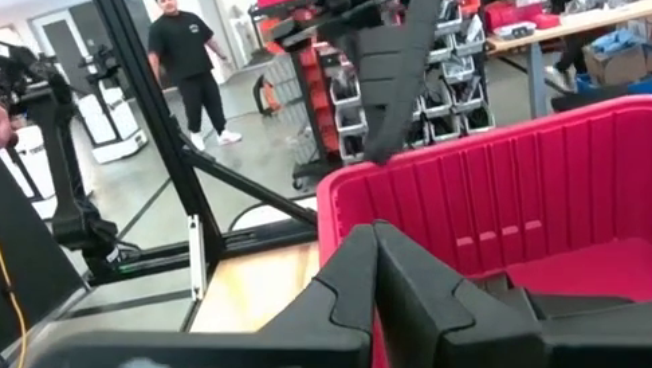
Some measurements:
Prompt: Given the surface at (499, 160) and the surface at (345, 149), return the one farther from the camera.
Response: the surface at (345, 149)

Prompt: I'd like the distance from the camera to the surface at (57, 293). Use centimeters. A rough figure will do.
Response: around 252 cm

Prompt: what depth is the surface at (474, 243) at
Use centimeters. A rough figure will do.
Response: around 60 cm

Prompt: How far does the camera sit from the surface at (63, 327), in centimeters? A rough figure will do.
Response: around 233 cm

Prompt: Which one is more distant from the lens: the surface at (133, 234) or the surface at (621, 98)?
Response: the surface at (133, 234)

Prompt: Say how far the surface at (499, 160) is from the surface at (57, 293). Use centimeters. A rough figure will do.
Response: around 273 cm

